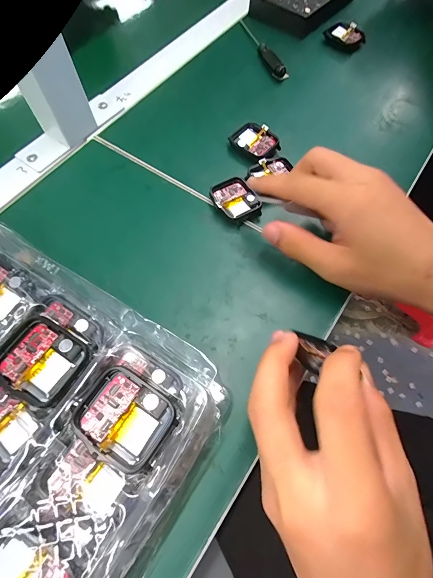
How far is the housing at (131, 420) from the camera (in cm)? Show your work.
Opposite edges: (90, 392), (159, 446)
True size parallel to the image plane ~ 4.3 cm
Size in pixels = sqrt((159 - 90)**2 + (446 - 392)**2) = 88 px
Focal length ~ 310 px
Depth = focal length * true size / size in pixels = 310 * 4.3 / 88 = 15.1 cm
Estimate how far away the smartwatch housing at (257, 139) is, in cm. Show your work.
Opposite edges: (242, 125), (272, 157)
True size parallel to the image plane ~ 4.4 cm
Size in pixels = sqrt((272 - 242)**2 + (157 - 125)**2) = 44 px
Depth = focal length * true size / size in pixels = 310 * 4.4 / 44 = 31.0 cm
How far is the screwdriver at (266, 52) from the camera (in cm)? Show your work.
Opposite edges: (240, 20), (285, 80)
True size parallel to the image plane ~ 9.1 cm
Size in pixels = sqrt((285 - 240)**2 + (80 - 20)**2) = 75 px
Depth = focal length * true size / size in pixels = 310 * 9.1 / 75 = 37.6 cm
